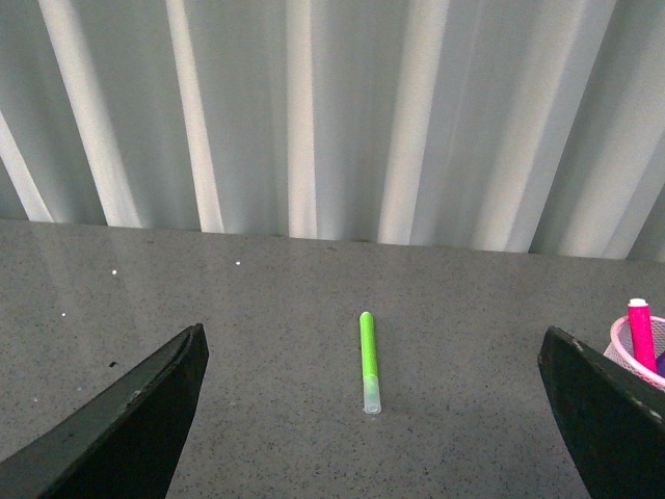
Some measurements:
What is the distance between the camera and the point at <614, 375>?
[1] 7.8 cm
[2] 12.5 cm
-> 1
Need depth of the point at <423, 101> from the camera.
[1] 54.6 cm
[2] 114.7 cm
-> 1
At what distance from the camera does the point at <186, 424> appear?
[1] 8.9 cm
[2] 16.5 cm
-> 1
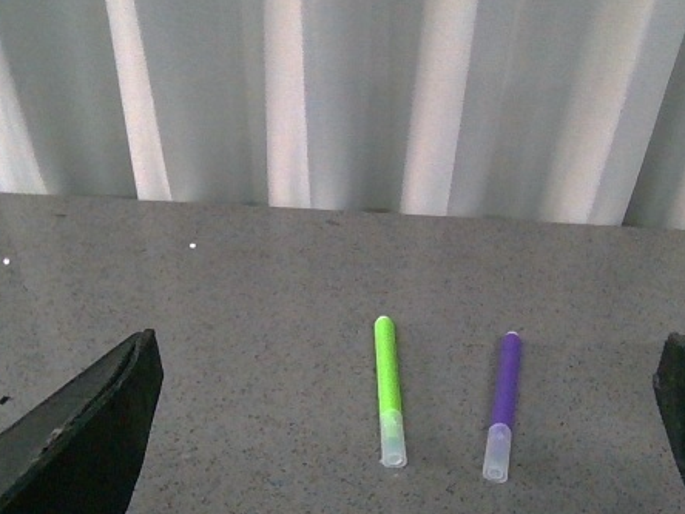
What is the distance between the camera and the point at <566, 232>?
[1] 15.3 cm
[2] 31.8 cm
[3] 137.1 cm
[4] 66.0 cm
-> 4
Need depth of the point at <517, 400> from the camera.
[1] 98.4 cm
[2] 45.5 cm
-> 2
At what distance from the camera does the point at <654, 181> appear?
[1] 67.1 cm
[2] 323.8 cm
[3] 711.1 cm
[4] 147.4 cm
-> 1
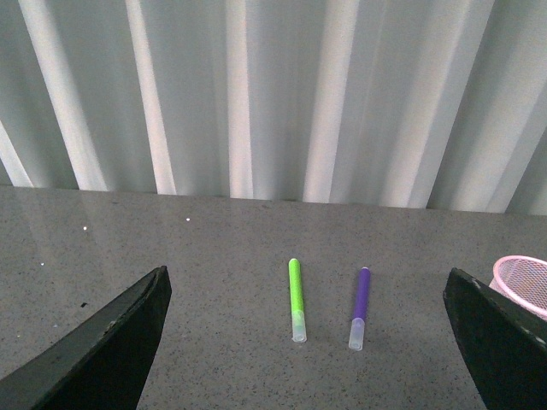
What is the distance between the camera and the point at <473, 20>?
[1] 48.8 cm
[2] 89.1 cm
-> 1
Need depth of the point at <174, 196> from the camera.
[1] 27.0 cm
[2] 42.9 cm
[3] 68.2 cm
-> 3
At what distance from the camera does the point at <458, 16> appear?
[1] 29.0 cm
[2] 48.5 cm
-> 2
